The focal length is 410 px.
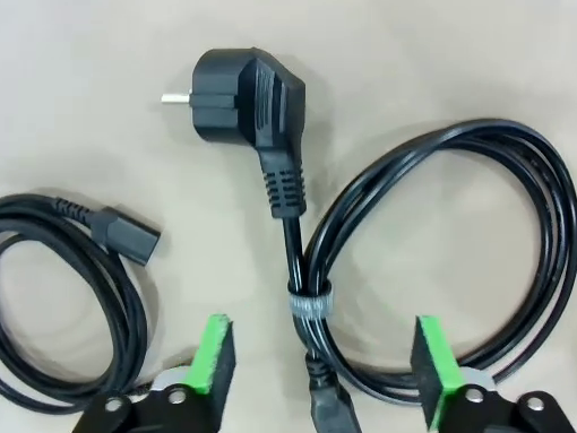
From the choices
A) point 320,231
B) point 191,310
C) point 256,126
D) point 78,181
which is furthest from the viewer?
point 191,310

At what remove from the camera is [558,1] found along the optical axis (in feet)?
0.466

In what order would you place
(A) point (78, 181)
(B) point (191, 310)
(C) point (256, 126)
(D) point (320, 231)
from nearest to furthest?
(C) point (256, 126) → (D) point (320, 231) → (A) point (78, 181) → (B) point (191, 310)

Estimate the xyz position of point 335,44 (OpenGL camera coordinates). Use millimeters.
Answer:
(19, 71, -158)

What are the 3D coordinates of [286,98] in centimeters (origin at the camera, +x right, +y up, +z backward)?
(-0.1, 4.0, -13.5)

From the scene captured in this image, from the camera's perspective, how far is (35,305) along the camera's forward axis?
21.1 centimetres

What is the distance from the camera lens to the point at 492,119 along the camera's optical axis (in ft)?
0.504

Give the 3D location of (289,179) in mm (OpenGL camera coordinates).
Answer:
(0, 14, -149)

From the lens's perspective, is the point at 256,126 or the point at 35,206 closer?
the point at 256,126

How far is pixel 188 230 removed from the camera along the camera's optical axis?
18.9 cm

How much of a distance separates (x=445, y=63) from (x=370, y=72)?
33 millimetres

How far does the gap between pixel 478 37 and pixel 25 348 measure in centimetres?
31.4

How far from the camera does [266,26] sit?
0.515 feet

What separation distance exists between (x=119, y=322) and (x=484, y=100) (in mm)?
206

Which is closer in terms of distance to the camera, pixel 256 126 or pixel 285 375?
pixel 256 126

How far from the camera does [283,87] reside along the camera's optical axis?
0.134 metres

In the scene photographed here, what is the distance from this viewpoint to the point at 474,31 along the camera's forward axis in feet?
0.498

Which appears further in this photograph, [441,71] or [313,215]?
[313,215]

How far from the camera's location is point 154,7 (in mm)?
155

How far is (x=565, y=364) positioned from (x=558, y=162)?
0.141m

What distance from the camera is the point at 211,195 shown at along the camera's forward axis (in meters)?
0.183

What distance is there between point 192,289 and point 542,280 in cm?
18.3

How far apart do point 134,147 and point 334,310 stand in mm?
124
